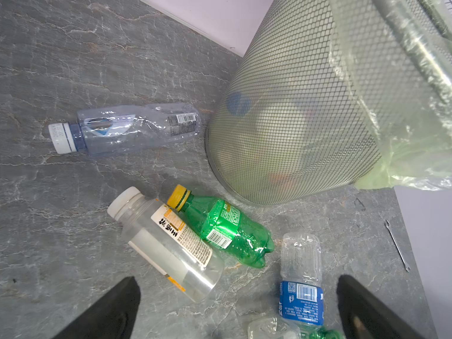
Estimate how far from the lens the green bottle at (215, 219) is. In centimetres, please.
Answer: Roughly 26.1 cm
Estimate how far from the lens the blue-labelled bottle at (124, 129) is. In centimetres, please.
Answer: Roughly 24.9 cm
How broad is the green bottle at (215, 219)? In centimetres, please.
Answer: Roughly 5.5 cm
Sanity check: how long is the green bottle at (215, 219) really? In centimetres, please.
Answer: Roughly 15.0 cm
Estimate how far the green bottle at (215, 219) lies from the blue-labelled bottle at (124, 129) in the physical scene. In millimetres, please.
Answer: Roughly 156 mm
